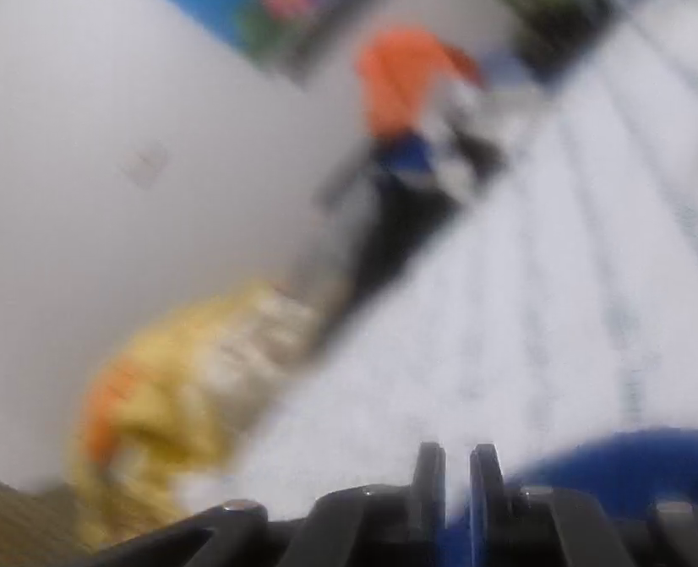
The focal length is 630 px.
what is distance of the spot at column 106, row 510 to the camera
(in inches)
44.0 inches.
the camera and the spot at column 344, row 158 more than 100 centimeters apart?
Yes.
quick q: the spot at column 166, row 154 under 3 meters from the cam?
Yes.
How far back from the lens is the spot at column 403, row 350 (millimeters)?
609 millimeters.
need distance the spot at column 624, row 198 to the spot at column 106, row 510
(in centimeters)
109.8 centimeters.
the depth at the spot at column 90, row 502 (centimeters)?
113.4 centimeters.
